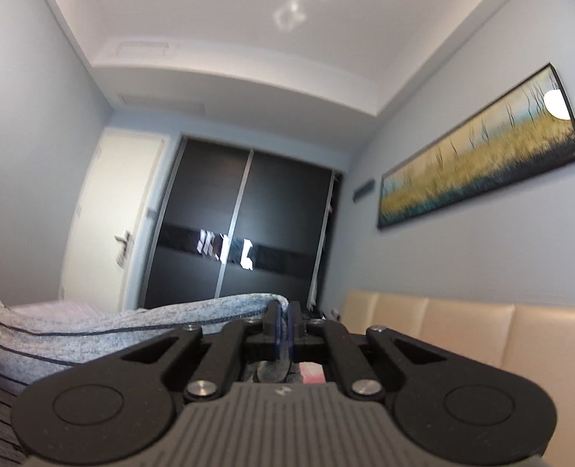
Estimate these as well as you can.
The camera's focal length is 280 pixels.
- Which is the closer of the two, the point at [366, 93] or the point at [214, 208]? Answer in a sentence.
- Between the point at [366, 93] and the point at [214, 208], the lens is nearest to the point at [366, 93].
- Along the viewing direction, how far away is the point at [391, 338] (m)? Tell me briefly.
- The point at [391, 338] lies at roughly 0.08m from the camera.
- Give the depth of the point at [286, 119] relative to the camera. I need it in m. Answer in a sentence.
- The camera sees the point at [286, 119] at a depth of 2.44m.
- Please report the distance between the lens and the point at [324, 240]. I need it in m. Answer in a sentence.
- From the viewpoint of this photo, the point at [324, 240] is 2.81m away.
